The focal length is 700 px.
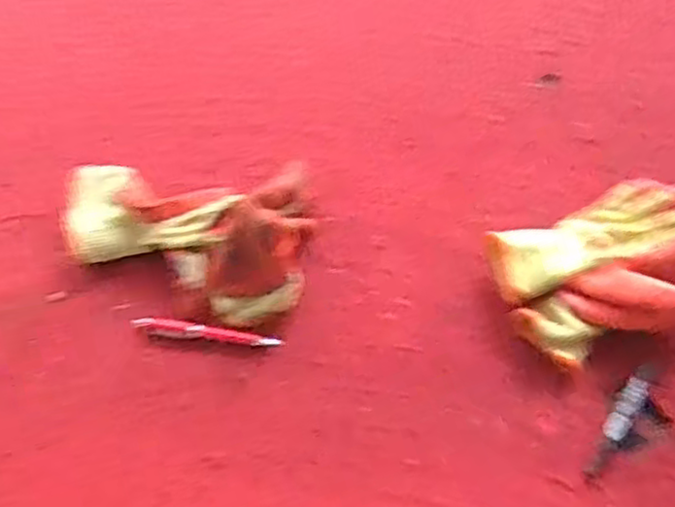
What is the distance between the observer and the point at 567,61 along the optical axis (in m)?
0.874

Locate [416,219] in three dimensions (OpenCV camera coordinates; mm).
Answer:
(89, -37, 785)

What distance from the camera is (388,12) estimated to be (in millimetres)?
912

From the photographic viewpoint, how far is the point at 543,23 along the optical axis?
2.947ft

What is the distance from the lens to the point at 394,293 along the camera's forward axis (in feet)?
2.474

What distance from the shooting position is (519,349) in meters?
0.716

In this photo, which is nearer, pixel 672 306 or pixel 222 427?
pixel 672 306

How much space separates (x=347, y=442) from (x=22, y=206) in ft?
1.577

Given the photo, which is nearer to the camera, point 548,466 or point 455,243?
point 548,466

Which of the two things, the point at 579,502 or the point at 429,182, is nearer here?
the point at 579,502

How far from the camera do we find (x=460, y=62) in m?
0.874

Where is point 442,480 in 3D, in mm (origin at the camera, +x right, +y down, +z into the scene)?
(101, 218, 665)

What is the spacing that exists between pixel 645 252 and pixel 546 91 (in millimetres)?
263

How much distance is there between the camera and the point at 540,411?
68.5 centimetres

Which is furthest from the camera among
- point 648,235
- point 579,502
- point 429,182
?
point 429,182

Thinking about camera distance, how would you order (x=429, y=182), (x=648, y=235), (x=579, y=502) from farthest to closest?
(x=429, y=182) → (x=648, y=235) → (x=579, y=502)

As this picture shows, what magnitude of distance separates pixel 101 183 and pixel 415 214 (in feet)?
1.143

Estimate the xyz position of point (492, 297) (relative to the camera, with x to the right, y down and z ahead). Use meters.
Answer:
(0.166, 0.047, 0.738)

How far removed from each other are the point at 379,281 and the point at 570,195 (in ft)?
0.842

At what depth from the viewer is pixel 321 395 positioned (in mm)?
723

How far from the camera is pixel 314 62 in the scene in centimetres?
89.7

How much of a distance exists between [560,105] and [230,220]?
426 mm

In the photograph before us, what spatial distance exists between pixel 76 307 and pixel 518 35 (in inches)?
24.38
